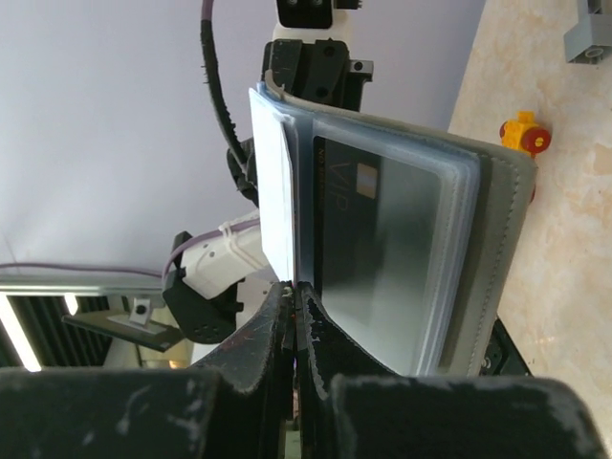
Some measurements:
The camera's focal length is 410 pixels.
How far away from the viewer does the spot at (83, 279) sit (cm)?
Around 91.5 centimeters.

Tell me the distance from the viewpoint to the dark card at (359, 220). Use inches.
Around 5.8 inches.

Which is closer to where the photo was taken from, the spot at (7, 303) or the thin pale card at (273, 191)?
The thin pale card at (273, 191).

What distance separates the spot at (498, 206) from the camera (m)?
Around 0.111 meters.

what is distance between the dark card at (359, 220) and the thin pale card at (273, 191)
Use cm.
Around 5.5 centimeters.

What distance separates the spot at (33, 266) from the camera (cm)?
Around 90.3 centimeters.

